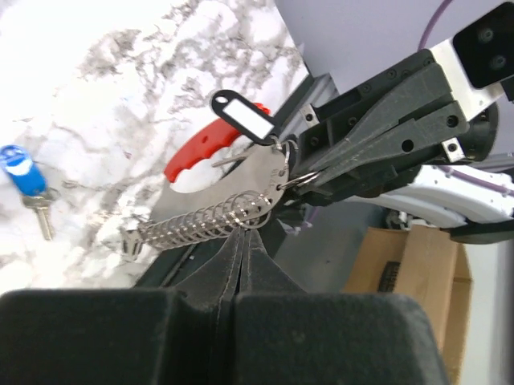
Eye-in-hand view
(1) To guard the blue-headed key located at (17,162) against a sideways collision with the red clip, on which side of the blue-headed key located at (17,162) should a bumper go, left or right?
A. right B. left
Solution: A
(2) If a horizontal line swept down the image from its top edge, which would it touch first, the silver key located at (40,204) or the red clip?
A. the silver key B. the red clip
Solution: B
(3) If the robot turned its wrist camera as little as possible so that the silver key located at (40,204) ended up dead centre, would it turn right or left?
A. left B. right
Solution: A
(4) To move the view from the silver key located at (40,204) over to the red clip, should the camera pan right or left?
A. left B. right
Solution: B
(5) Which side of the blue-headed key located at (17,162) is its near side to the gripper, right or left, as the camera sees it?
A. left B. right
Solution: B
